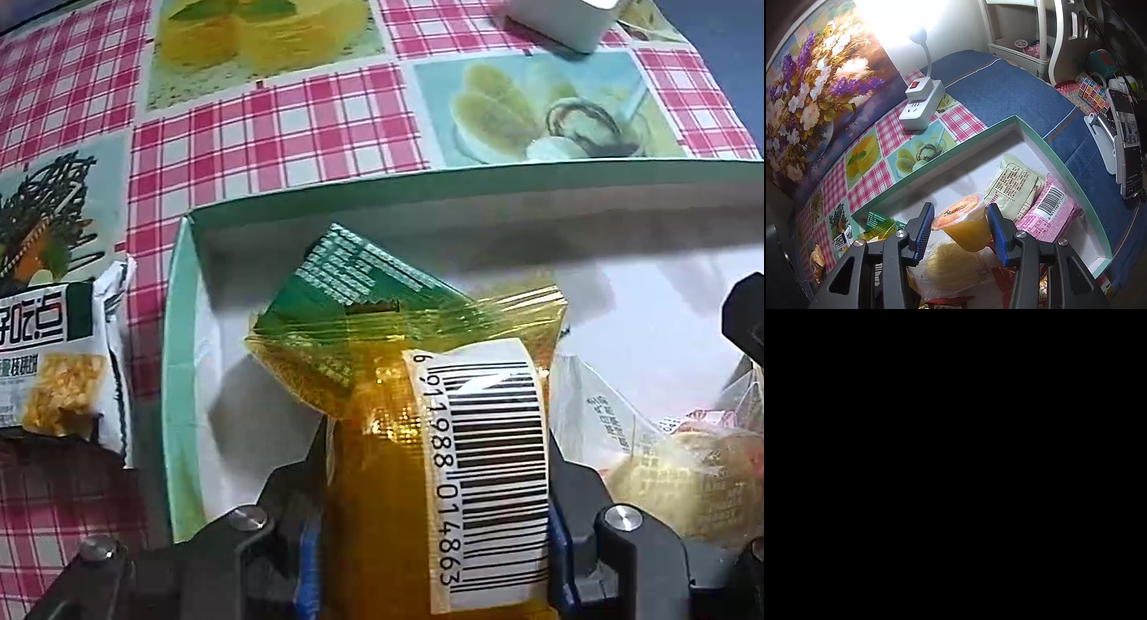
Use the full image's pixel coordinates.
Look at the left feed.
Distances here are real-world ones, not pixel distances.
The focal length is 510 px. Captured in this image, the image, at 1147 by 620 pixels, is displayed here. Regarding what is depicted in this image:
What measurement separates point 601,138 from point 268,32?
0.16m

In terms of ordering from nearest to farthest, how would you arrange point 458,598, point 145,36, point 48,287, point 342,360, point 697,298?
point 458,598
point 342,360
point 48,287
point 697,298
point 145,36

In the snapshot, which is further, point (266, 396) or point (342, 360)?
point (266, 396)

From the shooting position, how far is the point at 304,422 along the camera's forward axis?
0.498ft

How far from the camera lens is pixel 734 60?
21.3 cm

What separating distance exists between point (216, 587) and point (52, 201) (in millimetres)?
192

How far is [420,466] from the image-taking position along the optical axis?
0.267 feet

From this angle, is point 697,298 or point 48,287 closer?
point 48,287

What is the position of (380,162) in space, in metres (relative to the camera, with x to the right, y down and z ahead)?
(-0.001, -0.056, 0.186)

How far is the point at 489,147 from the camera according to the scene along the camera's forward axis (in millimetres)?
188

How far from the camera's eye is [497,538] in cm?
7.7

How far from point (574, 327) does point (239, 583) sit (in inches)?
5.23

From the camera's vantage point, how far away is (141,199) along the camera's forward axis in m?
0.18

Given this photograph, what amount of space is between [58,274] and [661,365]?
0.23m

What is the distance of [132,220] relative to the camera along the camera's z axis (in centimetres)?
18.0

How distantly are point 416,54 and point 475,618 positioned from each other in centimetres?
21.2

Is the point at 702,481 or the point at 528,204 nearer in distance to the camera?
the point at 702,481

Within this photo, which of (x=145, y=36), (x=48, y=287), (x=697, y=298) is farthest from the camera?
(x=145, y=36)

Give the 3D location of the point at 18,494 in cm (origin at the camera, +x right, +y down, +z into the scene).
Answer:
(-13.8, 6.9, 14.4)

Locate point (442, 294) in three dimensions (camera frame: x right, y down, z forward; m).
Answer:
(0.016, -0.004, 0.138)

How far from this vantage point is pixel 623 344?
158mm

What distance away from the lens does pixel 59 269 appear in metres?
0.17

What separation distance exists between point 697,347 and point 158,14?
1.000 ft
